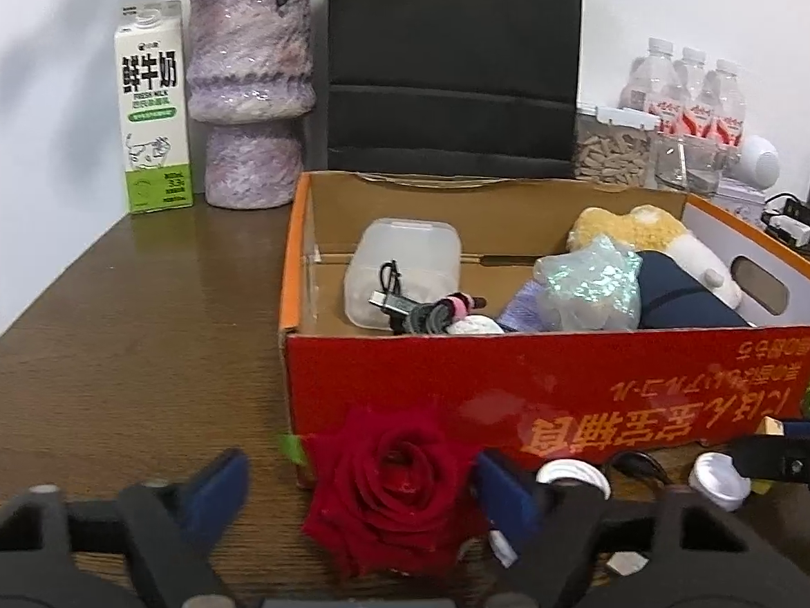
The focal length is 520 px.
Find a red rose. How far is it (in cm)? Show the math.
Pixel: (393, 491)
Edges: (313, 492), (468, 490)
Size in pixels = sqrt((468 - 313)^2 + (492 - 490)^2) = 155 px
Actual size ≈ 4.4 cm
Depth = focal length * actual size / size in pixels = 520 * 4.4 / 155 = 14.8 cm
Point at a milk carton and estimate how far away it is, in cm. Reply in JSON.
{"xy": [153, 109], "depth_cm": 47.8}
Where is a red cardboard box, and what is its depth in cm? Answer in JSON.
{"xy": [575, 378], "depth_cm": 17.3}
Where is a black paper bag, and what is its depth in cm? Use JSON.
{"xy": [451, 40], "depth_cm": 44.5}
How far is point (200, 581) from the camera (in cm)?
6.5
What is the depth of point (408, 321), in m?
0.240
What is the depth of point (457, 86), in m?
0.468
